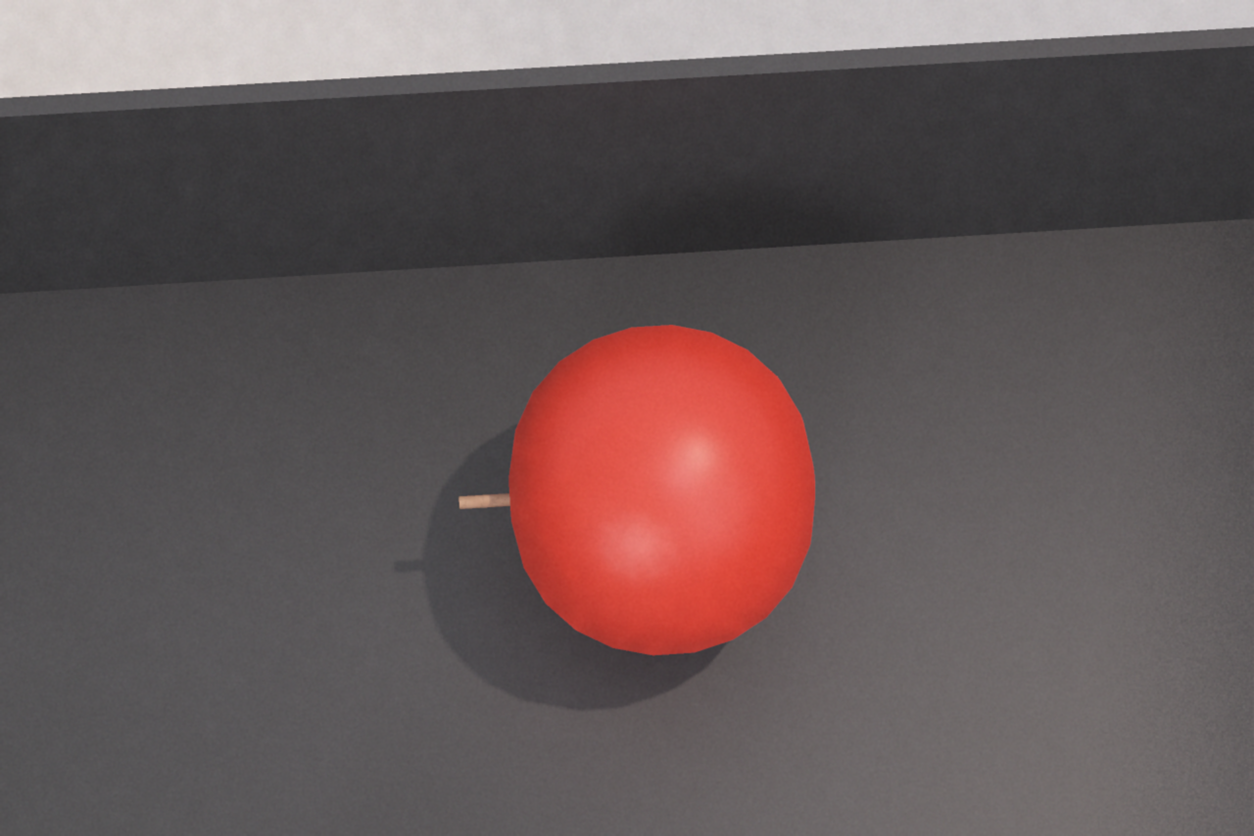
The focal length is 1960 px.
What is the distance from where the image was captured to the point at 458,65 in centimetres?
156.7

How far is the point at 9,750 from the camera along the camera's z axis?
0.403 metres

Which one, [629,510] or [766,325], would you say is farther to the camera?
[766,325]

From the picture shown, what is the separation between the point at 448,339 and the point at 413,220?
1.15 inches

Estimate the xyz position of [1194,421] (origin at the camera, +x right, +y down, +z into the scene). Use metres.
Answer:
(0.126, 0.001, 0.435)

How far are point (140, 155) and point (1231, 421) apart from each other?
0.242 metres

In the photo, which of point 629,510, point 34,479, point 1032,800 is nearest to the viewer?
point 629,510

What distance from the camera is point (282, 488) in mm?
427

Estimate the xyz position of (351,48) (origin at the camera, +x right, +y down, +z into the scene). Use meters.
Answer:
(-0.221, -0.297, 1.573)

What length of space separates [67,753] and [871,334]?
196mm

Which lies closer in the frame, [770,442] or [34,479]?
[770,442]

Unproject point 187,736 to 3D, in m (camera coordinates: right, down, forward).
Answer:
(-0.091, 0.066, 0.405)

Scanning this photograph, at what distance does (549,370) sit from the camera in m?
0.439

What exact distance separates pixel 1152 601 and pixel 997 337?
2.70 inches

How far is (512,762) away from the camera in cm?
40.3

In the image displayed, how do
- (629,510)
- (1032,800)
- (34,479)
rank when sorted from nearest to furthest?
(629,510), (1032,800), (34,479)

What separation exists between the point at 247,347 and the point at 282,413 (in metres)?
0.019

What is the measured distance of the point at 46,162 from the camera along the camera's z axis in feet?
1.301

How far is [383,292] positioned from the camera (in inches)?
17.58

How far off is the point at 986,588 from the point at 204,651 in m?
0.166

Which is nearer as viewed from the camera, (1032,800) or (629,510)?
(629,510)

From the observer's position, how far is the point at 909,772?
0.403 metres

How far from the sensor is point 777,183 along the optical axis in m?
0.425
